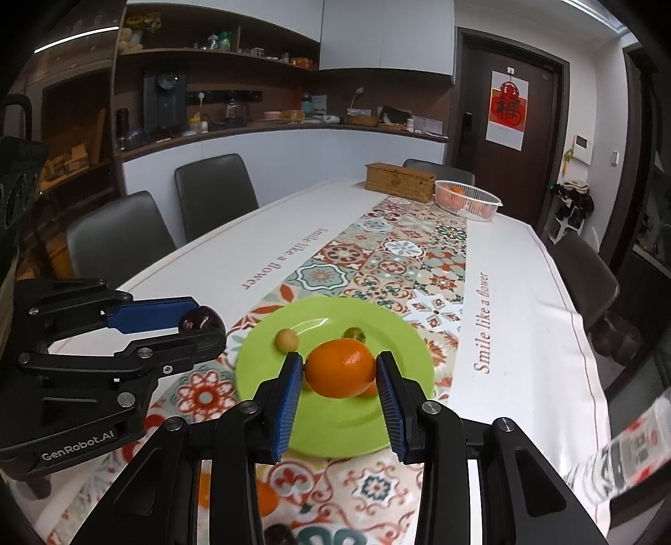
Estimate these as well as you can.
Measure point 417,252 to point 266,374, straight line. In meters, please. 0.405
Which of point 495,266 or point 329,89 is the shorter distance from the camera? point 495,266
I'm wondering how far point 253,146 is from point 183,224. In meters, please. 0.568
I'd like to know how much farther point 253,146 is than point 183,224 from where the camera is. In meters, please. 0.224
camera to point 330,439 distance pls
In meters, please. 0.204
